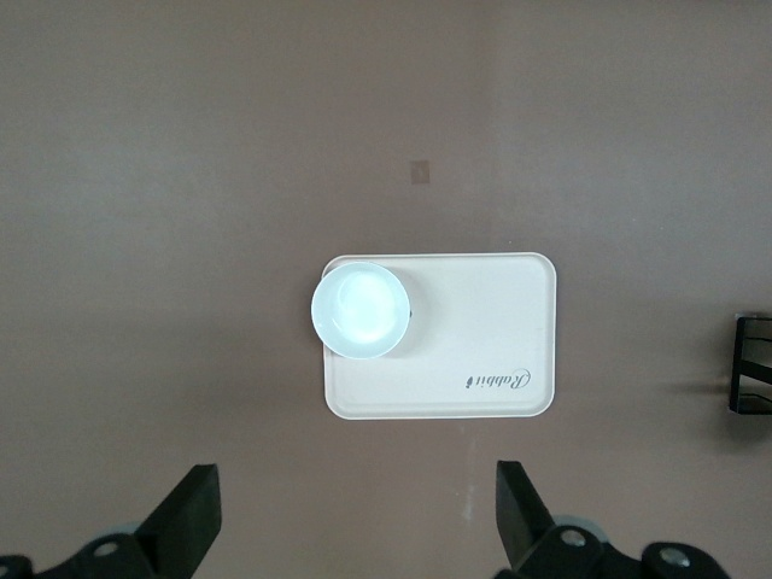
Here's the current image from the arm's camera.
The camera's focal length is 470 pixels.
1. Let me know whether the white bowl seen at x=360, y=304 exceeds 20 cm in width.
no
